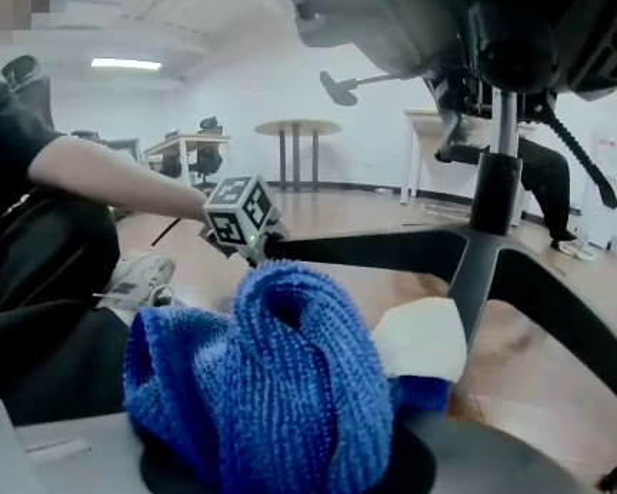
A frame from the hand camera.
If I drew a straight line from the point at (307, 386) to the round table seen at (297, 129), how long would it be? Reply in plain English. Straight-line distance, the point at (307, 386) to the round table seen at (297, 129): 2.60 m.
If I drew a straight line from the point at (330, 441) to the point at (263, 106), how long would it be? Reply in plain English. Straight-line distance, the point at (330, 441) to the point at (263, 106): 3.55 m.
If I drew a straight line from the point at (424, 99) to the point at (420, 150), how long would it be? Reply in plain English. Straight-line distance, the point at (424, 99) to the point at (420, 150): 0.66 m.
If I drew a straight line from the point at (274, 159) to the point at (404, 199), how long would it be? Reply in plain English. Straight-line distance, the point at (274, 159) to the point at (404, 199): 1.94 m.
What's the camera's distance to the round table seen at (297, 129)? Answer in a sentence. The distance from the camera to the round table seen at (297, 129) comes out to 2.28 m.
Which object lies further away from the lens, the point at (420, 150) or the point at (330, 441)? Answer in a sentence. Of the pair the point at (420, 150) and the point at (330, 441), the one farther out is the point at (420, 150).
